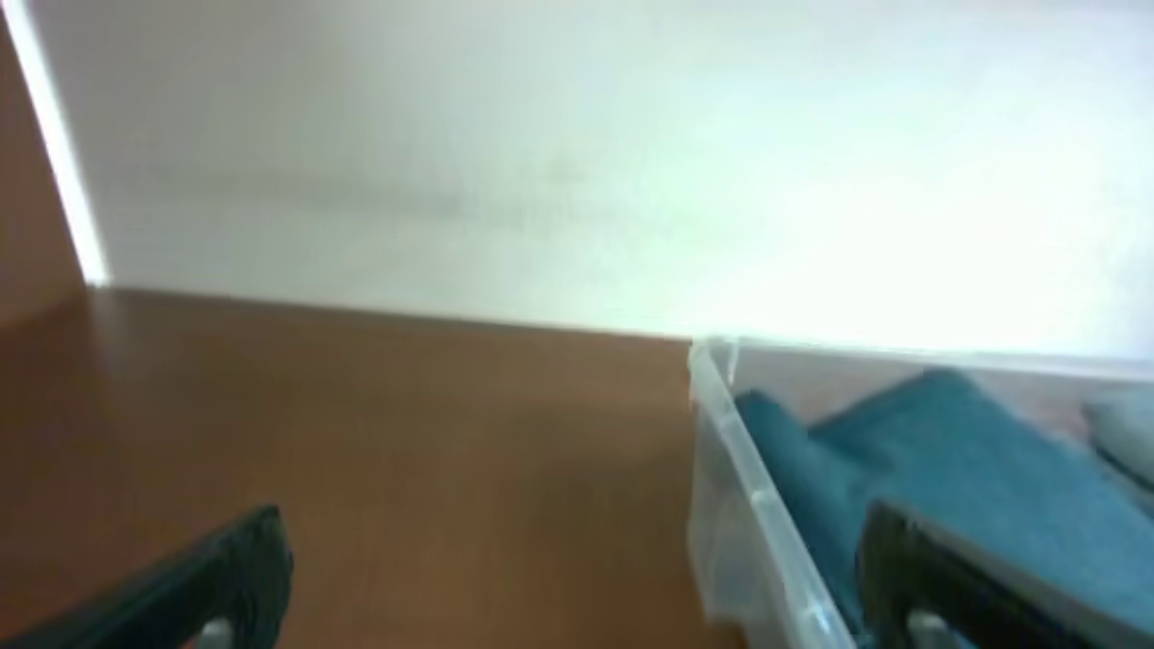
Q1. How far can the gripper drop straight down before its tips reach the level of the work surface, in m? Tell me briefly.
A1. I'd estimate 0.209 m.

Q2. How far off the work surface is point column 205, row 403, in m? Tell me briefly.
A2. Its height is 0.000 m.

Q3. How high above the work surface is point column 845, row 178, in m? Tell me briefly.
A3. It's 0.188 m up.

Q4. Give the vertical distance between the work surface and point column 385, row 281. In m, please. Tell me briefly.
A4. It's 0.032 m up.

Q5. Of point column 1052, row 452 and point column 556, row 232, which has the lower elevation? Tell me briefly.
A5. It's point column 556, row 232.

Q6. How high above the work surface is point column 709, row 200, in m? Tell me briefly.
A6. It's 0.153 m up.

